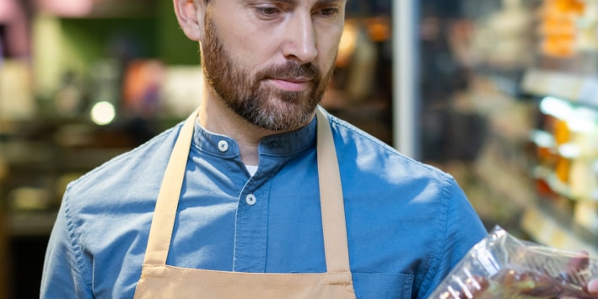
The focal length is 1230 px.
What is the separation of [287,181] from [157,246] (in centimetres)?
19

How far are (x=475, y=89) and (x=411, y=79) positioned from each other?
30 centimetres

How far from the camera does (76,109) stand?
989 cm

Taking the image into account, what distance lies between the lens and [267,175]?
63.4 inches

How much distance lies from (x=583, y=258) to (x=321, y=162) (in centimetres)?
45

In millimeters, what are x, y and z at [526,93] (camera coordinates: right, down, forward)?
(742, -185, 3981)

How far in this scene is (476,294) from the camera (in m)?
1.25

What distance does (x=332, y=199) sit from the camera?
1.58 meters

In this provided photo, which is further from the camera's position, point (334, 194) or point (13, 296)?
point (13, 296)

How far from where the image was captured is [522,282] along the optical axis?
1224 millimetres

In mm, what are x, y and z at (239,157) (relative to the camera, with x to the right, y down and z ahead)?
(-77, 11, 1620)

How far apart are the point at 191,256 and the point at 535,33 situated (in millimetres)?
2678

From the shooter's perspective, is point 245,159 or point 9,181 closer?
point 245,159

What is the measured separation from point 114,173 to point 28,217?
711cm

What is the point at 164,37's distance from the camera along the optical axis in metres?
8.22

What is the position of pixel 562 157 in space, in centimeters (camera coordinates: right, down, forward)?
(71, 2, 329)

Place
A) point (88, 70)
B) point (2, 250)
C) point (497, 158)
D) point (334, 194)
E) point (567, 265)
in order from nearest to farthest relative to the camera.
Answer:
point (567, 265) → point (334, 194) → point (497, 158) → point (2, 250) → point (88, 70)

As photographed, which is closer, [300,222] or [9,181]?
[300,222]

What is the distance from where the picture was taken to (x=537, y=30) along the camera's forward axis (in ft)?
13.1

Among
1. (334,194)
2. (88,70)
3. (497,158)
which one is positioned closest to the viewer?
(334,194)

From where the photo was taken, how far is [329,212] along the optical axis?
5.15 feet

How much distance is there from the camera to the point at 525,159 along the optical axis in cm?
385
